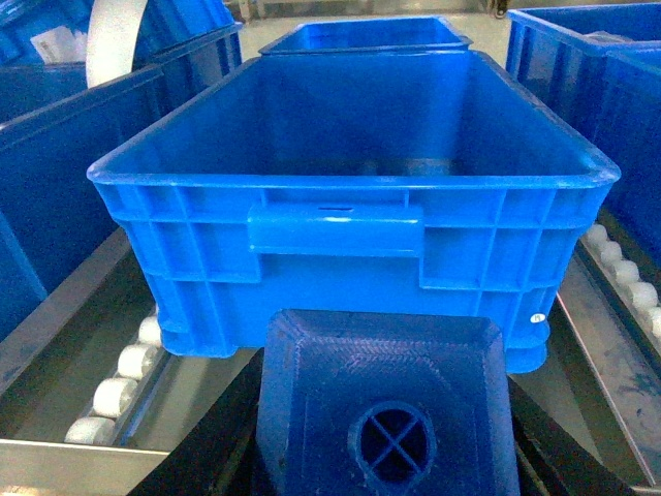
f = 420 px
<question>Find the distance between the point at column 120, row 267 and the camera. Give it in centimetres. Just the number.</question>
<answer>45.1</answer>
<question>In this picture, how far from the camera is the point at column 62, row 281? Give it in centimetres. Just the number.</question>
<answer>43.6</answer>
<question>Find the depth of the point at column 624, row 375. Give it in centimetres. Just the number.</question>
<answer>29.7</answer>
